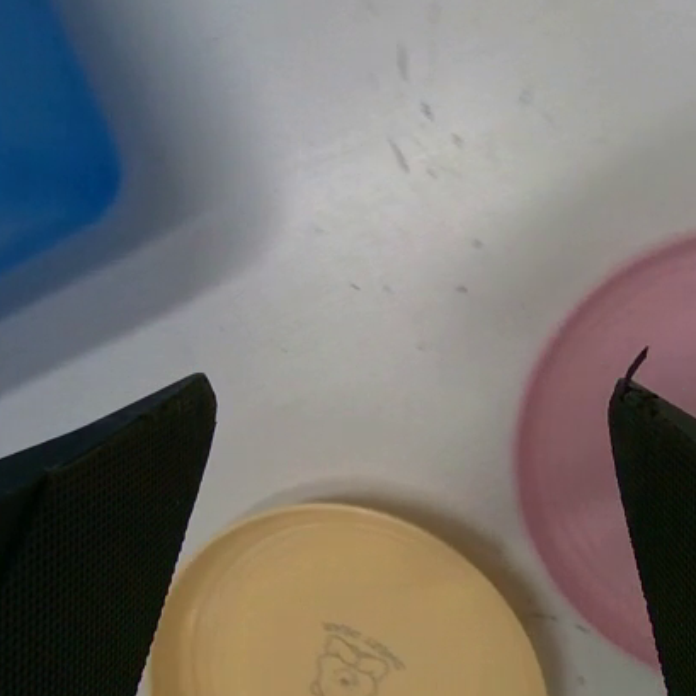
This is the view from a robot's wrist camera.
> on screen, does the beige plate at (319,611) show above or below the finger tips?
below
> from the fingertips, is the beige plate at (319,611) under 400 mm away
yes
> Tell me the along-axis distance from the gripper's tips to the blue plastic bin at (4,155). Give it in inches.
4.4 in
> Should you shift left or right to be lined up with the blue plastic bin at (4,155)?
left
